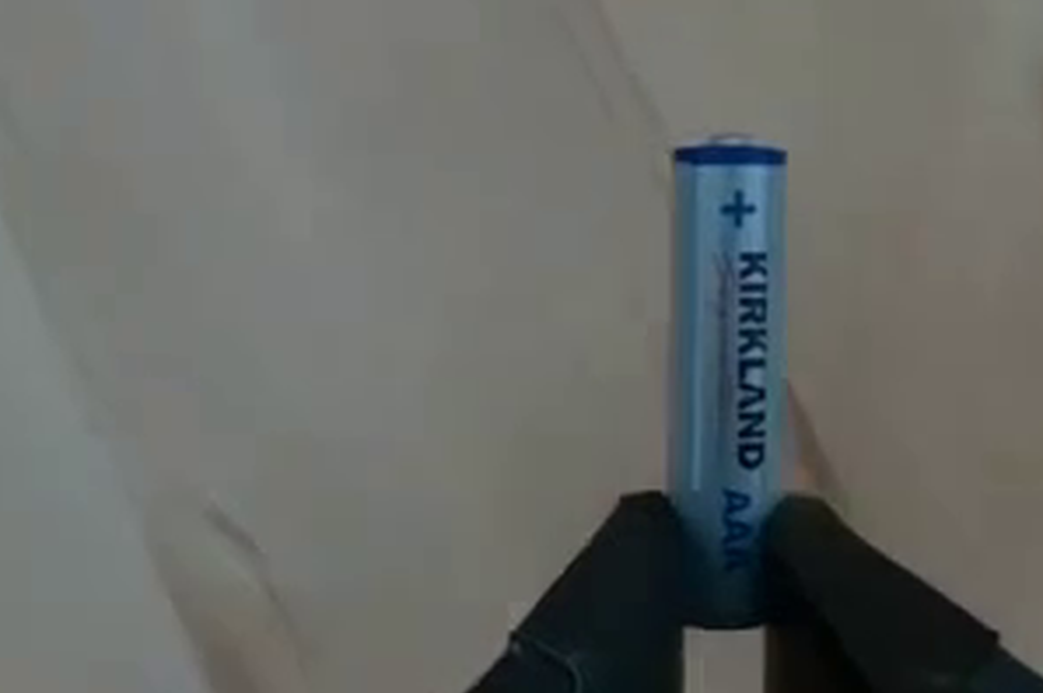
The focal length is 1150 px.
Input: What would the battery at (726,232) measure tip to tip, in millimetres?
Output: 44 millimetres
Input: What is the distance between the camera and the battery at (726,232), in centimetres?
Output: 10 centimetres
